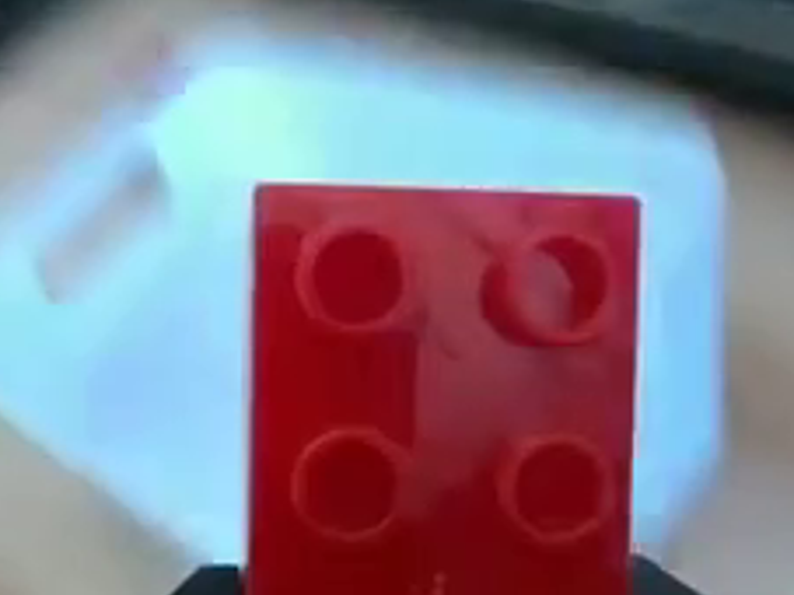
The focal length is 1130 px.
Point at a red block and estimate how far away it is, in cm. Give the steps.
Location: (445, 299)
Edge pixels: (250, 571), (624, 580)
Size in the image = √((624 − 250)² + (580 − 571)²) = 374 px
True size ≈ 3.0 cm
Depth = focal length × true size ÷ size in the image = 1130 × 3.0 ÷ 374 = 9.1 cm
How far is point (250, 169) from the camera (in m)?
0.385
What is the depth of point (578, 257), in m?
0.090
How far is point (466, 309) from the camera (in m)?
0.090
